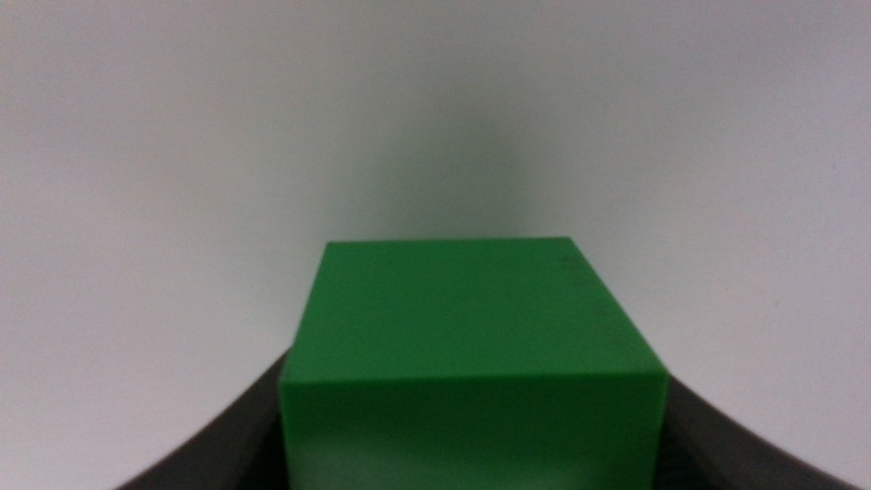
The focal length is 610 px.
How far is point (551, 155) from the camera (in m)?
0.152
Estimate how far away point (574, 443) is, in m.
0.091
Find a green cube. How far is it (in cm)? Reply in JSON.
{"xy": [468, 327], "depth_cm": 10.1}
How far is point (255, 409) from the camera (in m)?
0.094
